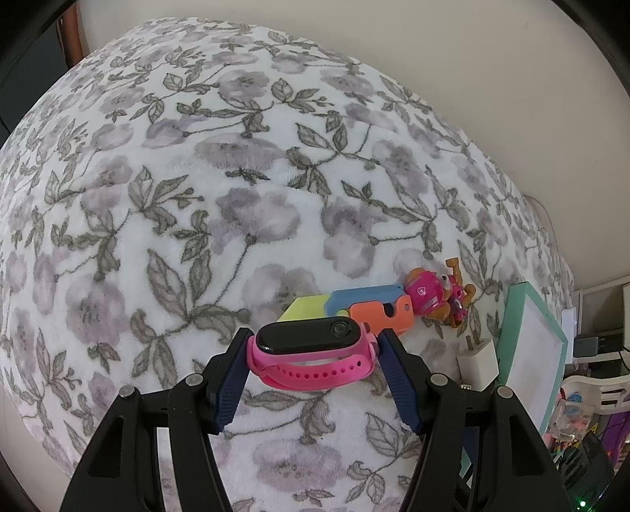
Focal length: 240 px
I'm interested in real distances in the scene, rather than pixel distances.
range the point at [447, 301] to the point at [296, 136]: 20.9 centimeters
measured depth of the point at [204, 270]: 16.6 centimeters
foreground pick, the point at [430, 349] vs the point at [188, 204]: the point at [188, 204]
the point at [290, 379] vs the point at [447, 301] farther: the point at [447, 301]
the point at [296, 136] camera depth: 21.2 centimeters
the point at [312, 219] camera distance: 19.5 centimeters
